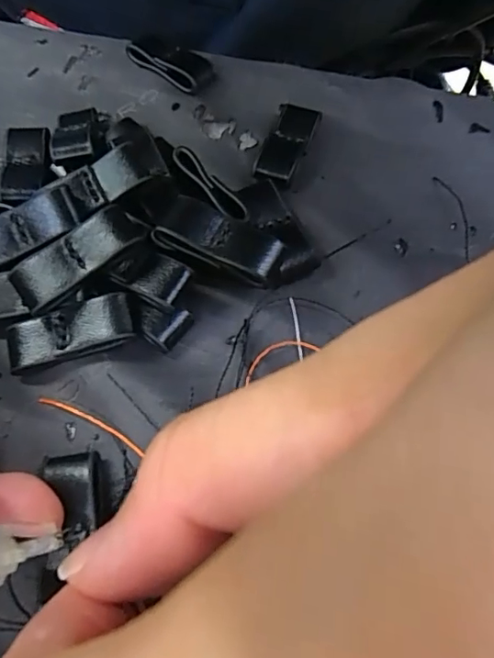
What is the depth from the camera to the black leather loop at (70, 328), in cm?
11.1
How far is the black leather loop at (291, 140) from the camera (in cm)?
14.0
